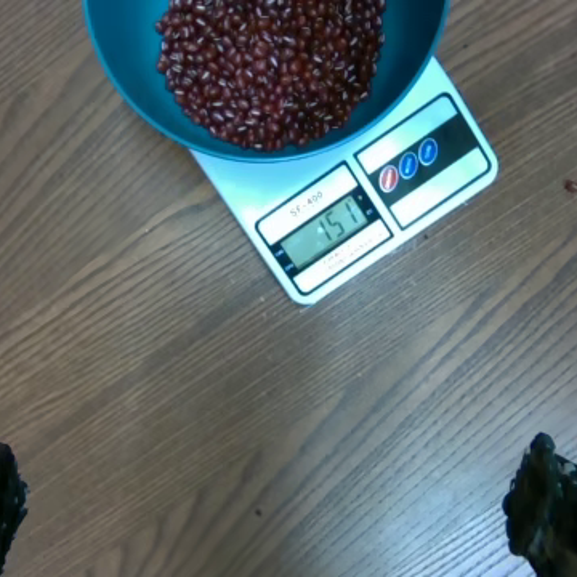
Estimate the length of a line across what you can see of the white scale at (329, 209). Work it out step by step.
True span ~ 15.5 cm
Edge pixels: (245, 233), (457, 92)
Span in the image = sqrt((457 - 245)**2 + (233 - 92)**2) = 255 px
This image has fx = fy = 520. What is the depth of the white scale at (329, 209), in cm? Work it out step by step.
Distance = focal length * true span / span in the image = 520 * 15.5 / 255 = 31.6 cm
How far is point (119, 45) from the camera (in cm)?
26.0
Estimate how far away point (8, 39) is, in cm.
34.2
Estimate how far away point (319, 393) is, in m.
0.344
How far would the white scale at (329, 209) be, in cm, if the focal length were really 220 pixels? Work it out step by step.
Distance = focal length * true span / span in the image = 220 * 15.5 / 255 = 13.4 cm
